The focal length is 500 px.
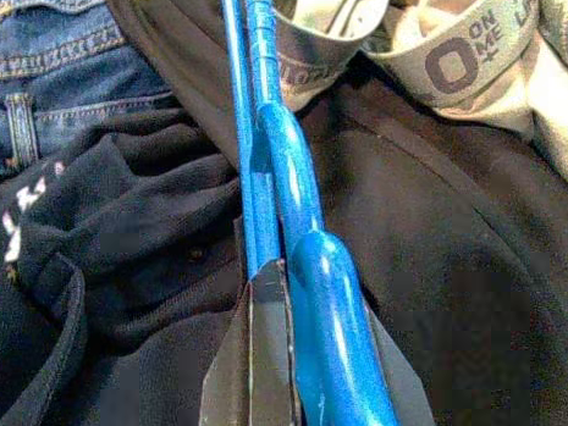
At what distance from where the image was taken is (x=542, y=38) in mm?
216

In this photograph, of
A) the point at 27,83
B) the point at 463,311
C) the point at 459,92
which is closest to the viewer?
the point at 463,311

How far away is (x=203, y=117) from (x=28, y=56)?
5.81 inches

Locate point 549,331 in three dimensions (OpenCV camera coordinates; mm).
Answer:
(91, 41, 179)

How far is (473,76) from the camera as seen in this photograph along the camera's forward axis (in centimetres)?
20.6

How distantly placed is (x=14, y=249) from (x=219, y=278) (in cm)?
7.8

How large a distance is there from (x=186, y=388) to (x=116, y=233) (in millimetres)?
61

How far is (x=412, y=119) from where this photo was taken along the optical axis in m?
0.224

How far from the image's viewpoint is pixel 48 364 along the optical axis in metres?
0.161

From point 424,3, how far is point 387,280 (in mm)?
141

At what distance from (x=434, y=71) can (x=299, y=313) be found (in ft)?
0.524

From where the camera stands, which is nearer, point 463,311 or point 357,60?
point 463,311

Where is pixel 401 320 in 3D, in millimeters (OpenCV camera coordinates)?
(35, 32, 154)

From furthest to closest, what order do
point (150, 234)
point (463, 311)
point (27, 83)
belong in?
1. point (27, 83)
2. point (150, 234)
3. point (463, 311)

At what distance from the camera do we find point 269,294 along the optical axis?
0.278 ft

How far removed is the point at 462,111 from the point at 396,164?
4.5 centimetres

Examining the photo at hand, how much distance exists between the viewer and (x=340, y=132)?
215 millimetres

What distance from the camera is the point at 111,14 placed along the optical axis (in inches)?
11.31

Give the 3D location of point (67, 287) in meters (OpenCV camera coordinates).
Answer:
(-0.076, 0.026, 0.173)

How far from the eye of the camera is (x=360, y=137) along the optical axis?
0.209 meters

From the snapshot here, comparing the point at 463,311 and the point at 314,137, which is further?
the point at 314,137

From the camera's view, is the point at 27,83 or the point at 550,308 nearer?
the point at 550,308

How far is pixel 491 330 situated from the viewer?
0.169 meters
